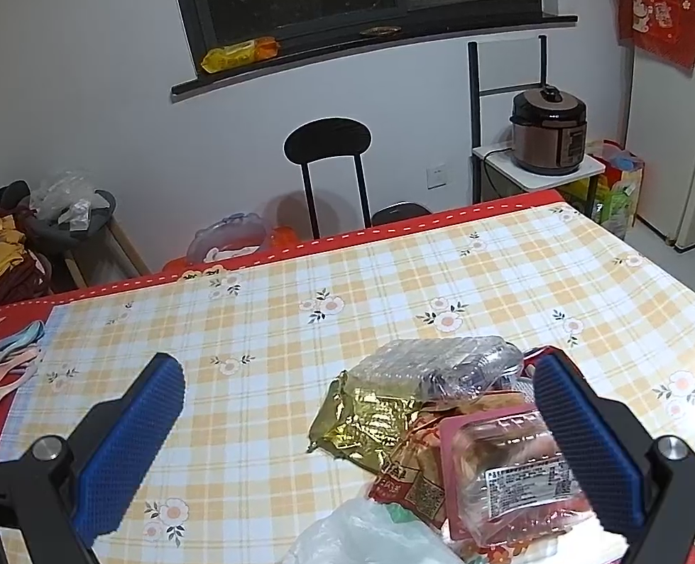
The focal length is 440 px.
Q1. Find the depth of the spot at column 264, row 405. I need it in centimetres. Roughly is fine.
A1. 54 cm

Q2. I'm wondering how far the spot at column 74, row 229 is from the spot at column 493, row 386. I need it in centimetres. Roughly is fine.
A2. 117 cm

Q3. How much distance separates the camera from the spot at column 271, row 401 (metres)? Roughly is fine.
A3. 0.54 m

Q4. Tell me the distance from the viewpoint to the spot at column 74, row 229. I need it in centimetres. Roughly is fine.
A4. 108 cm

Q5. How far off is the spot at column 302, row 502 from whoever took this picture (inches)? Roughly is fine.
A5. 17 in

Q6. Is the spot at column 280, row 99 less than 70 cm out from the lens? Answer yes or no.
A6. No

